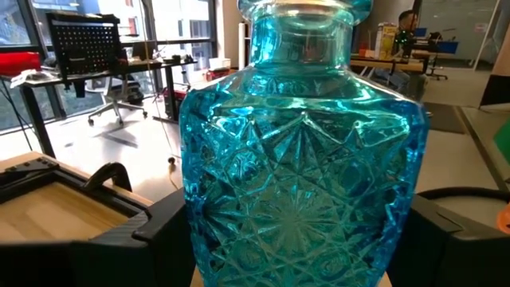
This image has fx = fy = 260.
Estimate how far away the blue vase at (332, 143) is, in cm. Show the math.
Physical span ≈ 6.6 cm
Endpoints: (182, 143), (425, 143)
Span in the image = 425 - 182 = 243 px
Distance from the camera = focal length × physical span / span in the image = 260 × 6.6 / 243 = 7.1 cm
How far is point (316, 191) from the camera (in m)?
0.069
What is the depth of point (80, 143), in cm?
271.6
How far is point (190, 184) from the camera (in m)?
0.076
